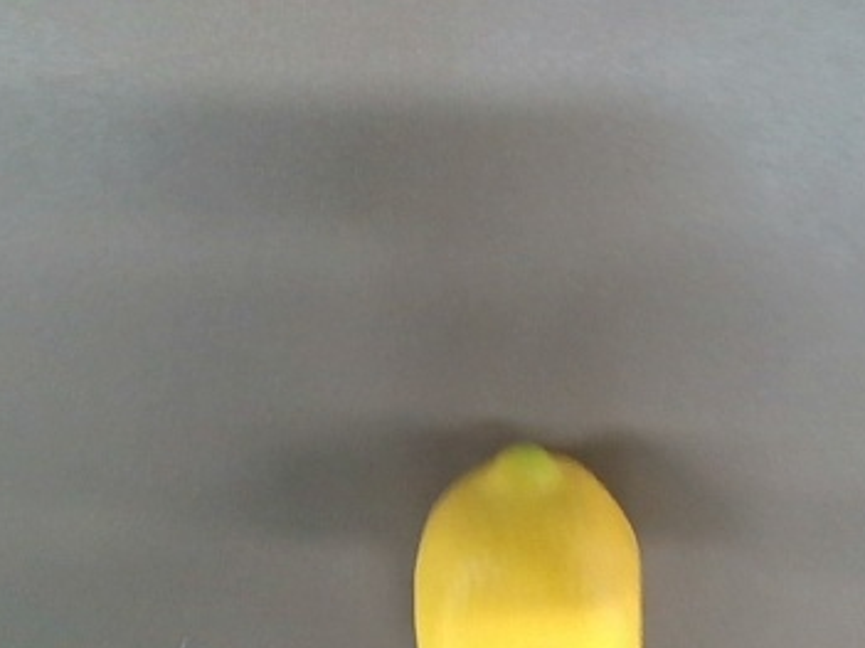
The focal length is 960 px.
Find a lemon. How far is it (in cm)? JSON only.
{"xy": [531, 567], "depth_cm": 22.6}
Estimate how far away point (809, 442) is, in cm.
26.6
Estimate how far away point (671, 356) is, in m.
0.27
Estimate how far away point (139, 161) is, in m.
0.27
